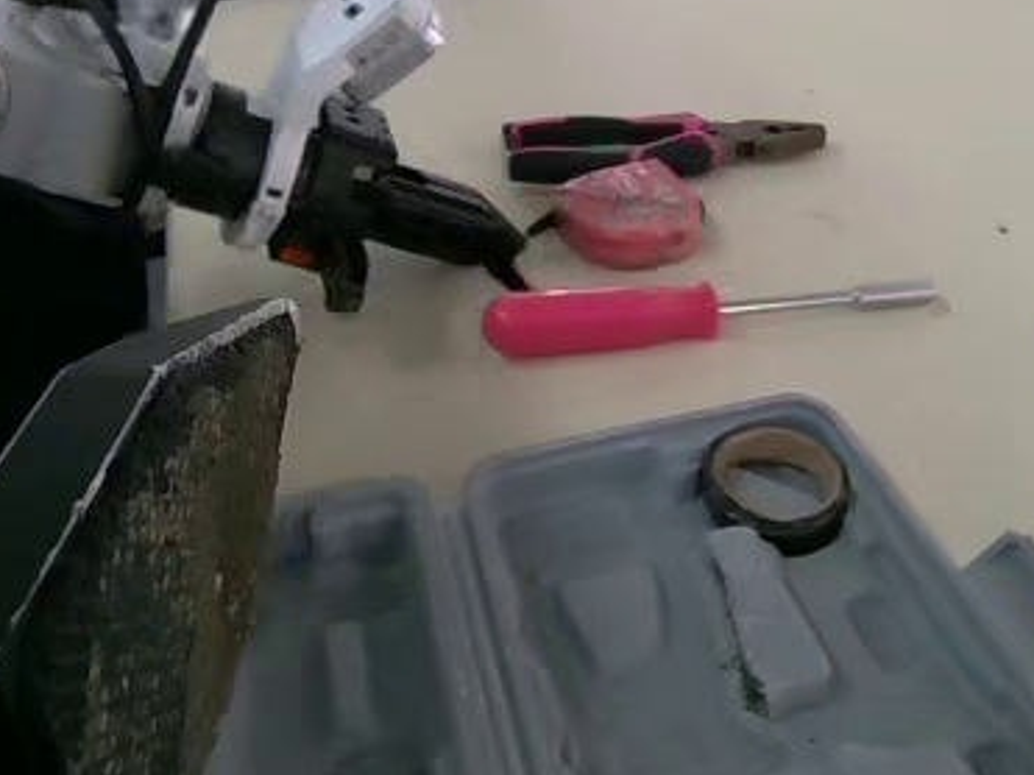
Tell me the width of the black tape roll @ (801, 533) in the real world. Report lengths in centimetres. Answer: roughly 4.3 centimetres
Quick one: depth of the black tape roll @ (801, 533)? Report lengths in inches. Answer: roughly 11.9 inches
